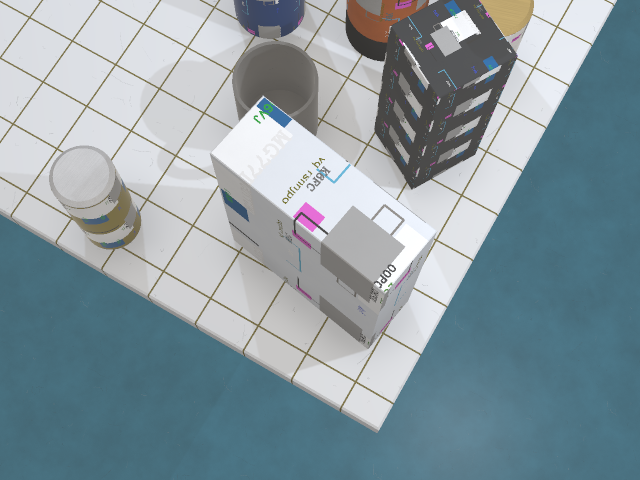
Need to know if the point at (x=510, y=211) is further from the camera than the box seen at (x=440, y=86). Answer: yes
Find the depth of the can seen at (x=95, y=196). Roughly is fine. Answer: 0.79 metres
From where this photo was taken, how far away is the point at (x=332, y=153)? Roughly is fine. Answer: 0.71 metres
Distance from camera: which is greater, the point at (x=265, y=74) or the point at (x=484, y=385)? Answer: the point at (x=484, y=385)
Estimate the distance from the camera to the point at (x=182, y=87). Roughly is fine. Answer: 0.97 metres
